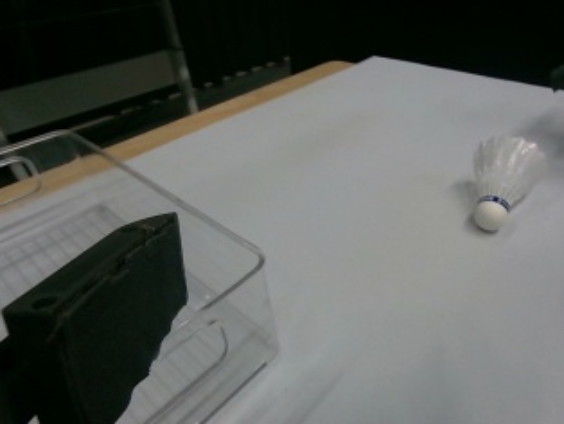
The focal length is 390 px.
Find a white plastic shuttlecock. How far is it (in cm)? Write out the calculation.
Position in the image: (509, 157)
Edge pixels: (476, 184), (534, 184)
Size in the image = 534 − 476 = 58 px
Physical size ≈ 5.0 cm
Distance = focal length × physical size ÷ size in the image = 390 × 5.0 ÷ 58 = 33.6 cm
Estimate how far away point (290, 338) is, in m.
0.246
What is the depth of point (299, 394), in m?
0.217
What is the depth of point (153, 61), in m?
1.616
